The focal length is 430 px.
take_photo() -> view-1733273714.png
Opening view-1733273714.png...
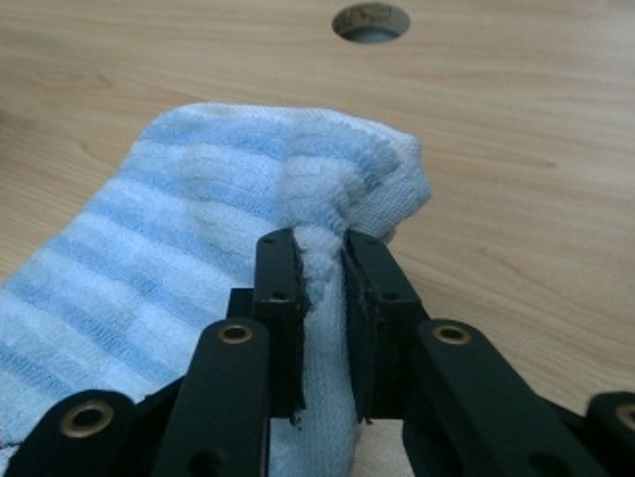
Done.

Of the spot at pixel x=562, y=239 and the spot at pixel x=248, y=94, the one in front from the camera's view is the spot at pixel x=562, y=239.
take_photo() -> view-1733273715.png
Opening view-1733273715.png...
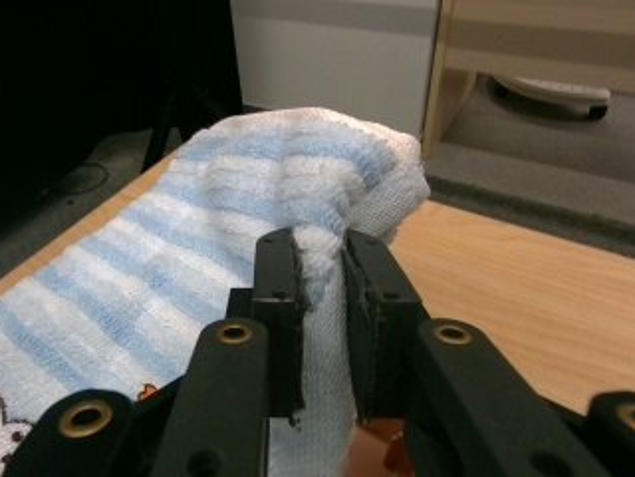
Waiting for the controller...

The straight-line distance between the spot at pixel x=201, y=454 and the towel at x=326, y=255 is 2.4 inches.
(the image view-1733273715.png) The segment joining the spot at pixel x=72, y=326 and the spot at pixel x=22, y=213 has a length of 57.0 inches.
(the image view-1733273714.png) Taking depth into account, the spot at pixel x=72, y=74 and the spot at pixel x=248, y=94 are 4.8 inches apart.
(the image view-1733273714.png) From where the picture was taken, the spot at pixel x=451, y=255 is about 7.0 inches away.
